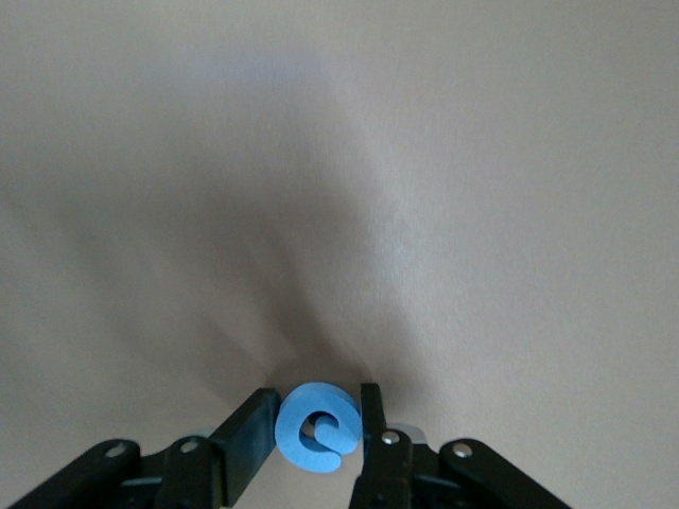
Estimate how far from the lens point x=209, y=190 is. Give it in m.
about 0.141 m

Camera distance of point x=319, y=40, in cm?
about 13.9 cm

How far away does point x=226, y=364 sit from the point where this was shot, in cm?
about 14.9 cm

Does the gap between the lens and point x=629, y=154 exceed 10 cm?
yes

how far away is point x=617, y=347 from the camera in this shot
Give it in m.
about 0.165 m

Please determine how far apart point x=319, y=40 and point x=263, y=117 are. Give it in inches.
about 1.3 in

